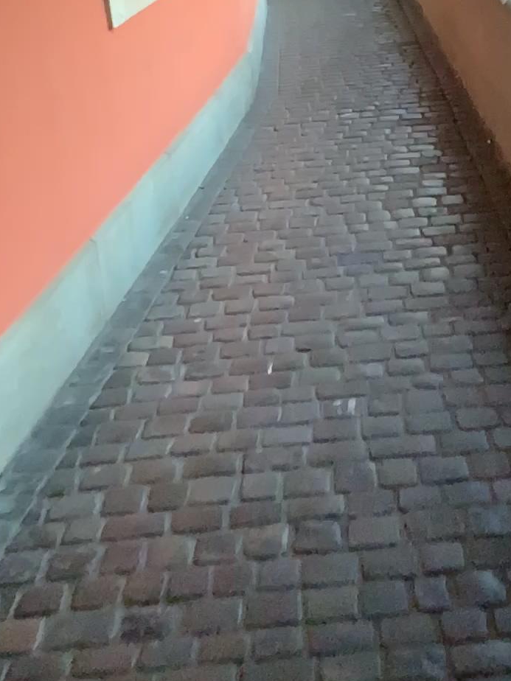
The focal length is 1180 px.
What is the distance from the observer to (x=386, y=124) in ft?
15.6

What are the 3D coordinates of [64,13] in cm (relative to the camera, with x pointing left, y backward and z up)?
(51, -307, 87)

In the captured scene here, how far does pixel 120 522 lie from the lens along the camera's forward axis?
2.43 m

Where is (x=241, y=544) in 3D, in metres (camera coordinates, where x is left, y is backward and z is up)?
(0.02, -2.31, -0.38)

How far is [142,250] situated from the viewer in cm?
373

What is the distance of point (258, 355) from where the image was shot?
304 cm

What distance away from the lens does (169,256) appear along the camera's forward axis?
3753 millimetres

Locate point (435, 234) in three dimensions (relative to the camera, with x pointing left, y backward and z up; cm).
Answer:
(-56, -365, 33)

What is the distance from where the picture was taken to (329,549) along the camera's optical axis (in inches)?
88.8

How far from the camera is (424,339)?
3005 millimetres

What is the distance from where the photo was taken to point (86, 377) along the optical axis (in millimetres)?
3048

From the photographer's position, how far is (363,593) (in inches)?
83.7
